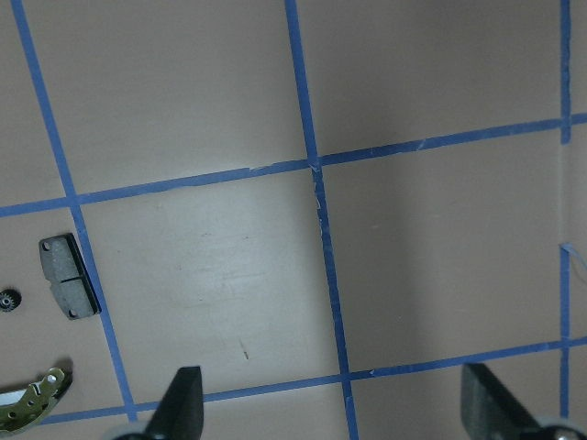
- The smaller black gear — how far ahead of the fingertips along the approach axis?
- Looks like 26.7 centimeters.
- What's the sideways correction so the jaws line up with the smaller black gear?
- It comes to 30.6 centimeters to the left.
